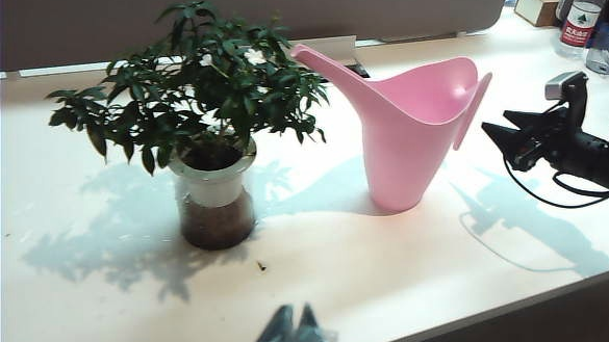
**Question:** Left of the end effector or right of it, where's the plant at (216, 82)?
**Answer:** left

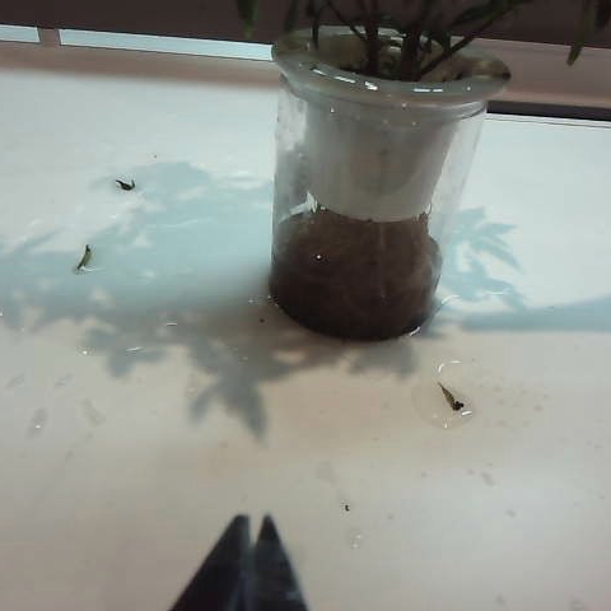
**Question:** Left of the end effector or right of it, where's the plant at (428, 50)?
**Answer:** right

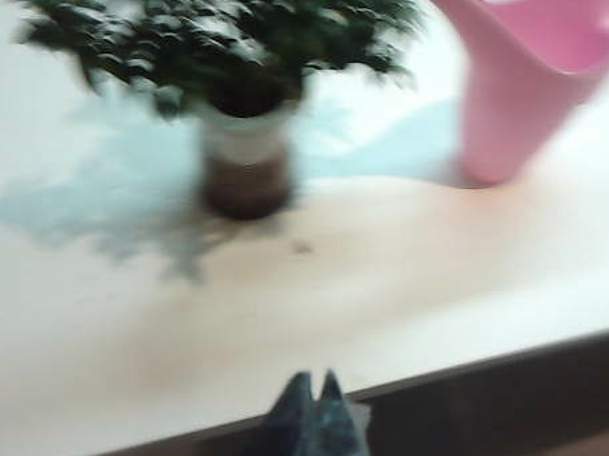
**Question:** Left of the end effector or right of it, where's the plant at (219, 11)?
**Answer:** left

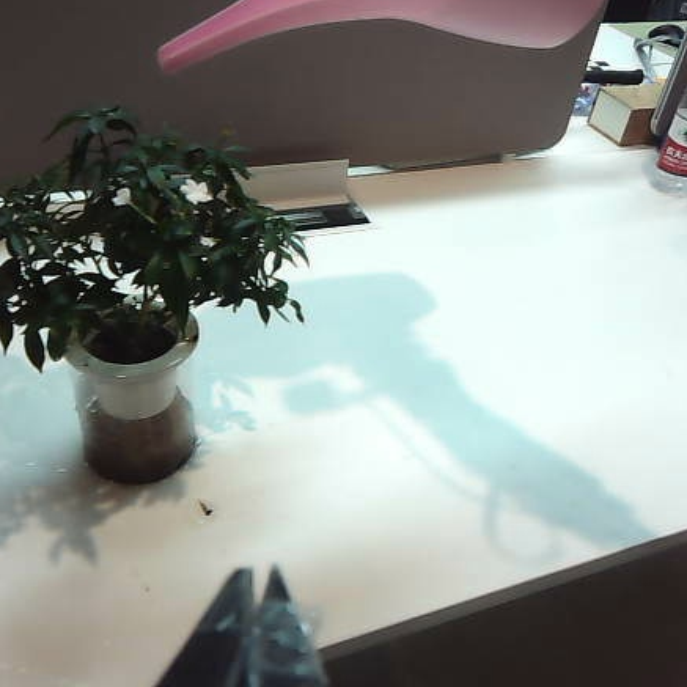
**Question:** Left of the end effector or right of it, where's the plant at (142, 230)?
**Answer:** left

